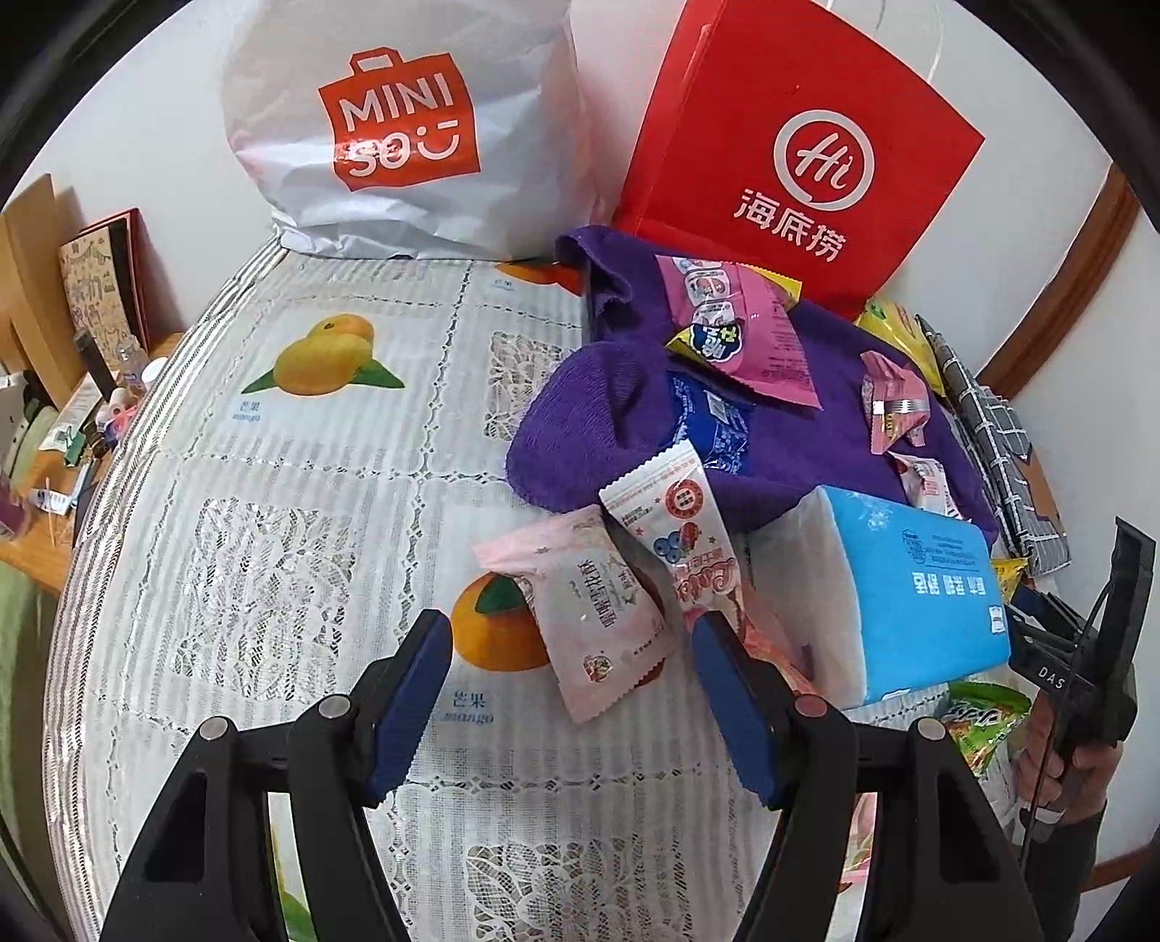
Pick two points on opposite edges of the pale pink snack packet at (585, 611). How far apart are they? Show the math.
True size ≈ 7.2 cm
Edges: (533, 524), (632, 689)
Size in the image = sqrt((632 - 533)^2 + (689 - 524)^2) = 192 px
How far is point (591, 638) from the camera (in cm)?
14.7
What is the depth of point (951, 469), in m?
0.265
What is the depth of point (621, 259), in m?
0.273
